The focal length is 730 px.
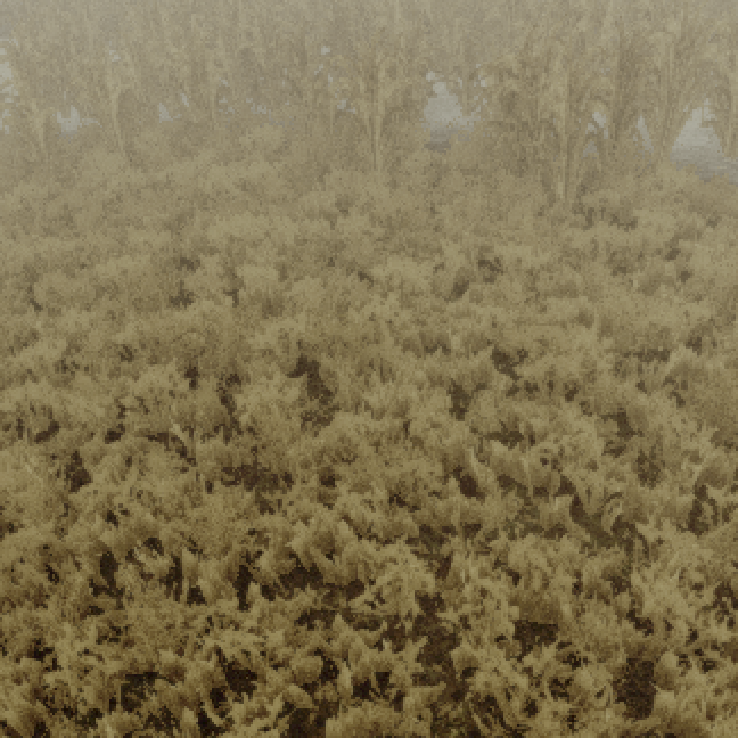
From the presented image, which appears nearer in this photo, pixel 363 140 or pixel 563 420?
pixel 563 420

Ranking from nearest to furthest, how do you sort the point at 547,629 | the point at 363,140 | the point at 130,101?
1. the point at 547,629
2. the point at 363,140
3. the point at 130,101

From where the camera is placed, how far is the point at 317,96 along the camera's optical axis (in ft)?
34.6

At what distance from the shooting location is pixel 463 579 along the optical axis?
15.7 feet

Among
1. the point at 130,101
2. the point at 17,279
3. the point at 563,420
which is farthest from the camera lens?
the point at 130,101

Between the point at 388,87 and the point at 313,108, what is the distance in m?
2.11

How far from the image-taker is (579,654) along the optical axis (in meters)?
4.62

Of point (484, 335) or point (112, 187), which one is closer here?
point (484, 335)

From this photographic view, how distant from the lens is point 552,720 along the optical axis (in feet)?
13.7

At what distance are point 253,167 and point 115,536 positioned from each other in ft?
19.6

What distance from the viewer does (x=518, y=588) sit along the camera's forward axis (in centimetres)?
494

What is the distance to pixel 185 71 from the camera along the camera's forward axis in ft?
36.9

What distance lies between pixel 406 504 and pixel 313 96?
6949 mm

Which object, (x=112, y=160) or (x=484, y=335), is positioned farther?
(x=112, y=160)

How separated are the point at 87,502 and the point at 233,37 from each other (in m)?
10.1

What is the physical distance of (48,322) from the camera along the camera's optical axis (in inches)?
315

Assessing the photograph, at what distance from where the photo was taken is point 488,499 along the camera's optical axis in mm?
5490

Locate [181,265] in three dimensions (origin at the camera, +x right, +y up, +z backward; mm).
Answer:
(-2460, 1340, -9224)

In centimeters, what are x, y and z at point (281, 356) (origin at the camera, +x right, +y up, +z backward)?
(-89, 12, -710)

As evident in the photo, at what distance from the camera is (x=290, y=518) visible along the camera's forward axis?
532 centimetres

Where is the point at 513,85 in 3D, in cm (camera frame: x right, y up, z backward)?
(163, 330, -883)

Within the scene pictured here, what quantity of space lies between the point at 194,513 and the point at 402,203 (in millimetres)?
4611

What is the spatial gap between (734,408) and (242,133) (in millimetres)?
8770
